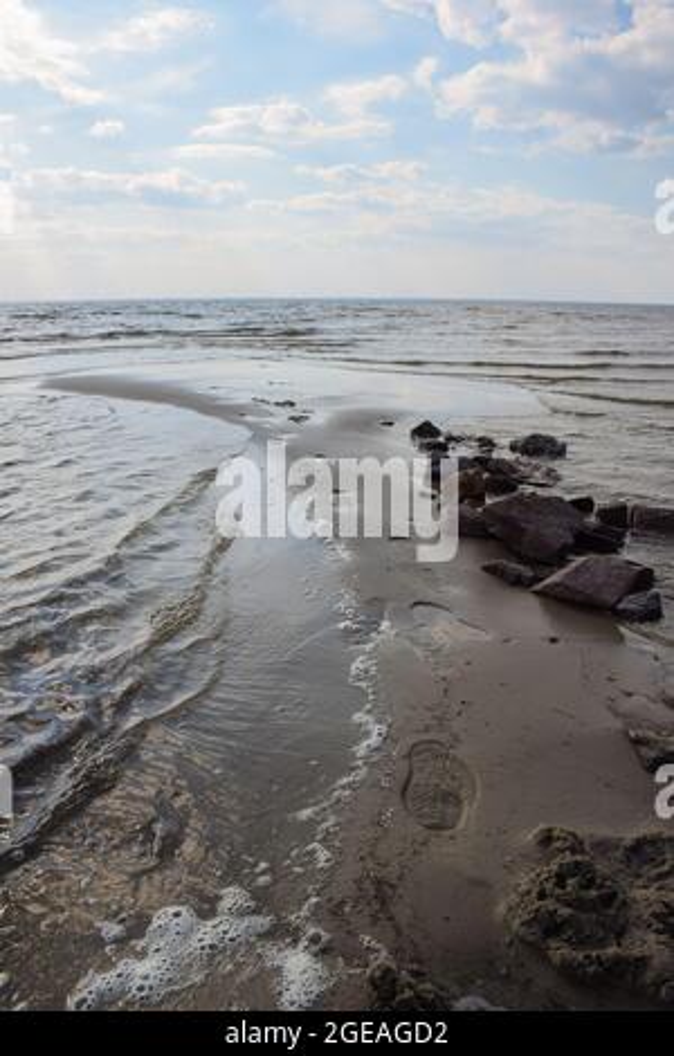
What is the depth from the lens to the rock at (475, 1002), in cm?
264.6
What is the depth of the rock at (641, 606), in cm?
607.4
